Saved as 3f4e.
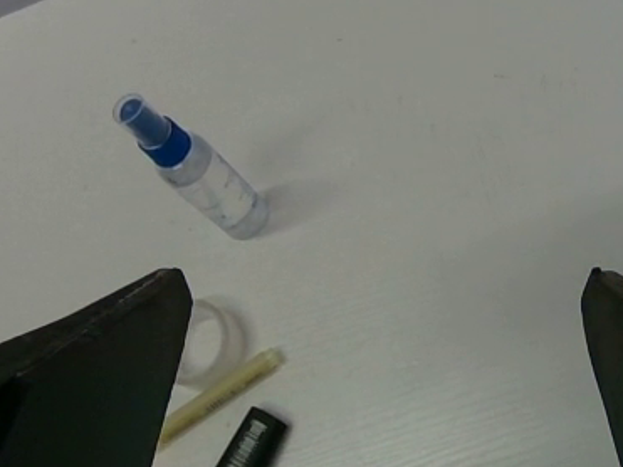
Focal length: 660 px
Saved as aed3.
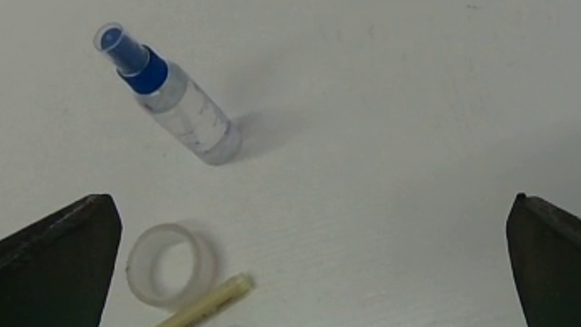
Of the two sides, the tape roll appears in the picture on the left.
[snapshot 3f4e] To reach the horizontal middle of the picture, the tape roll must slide right.
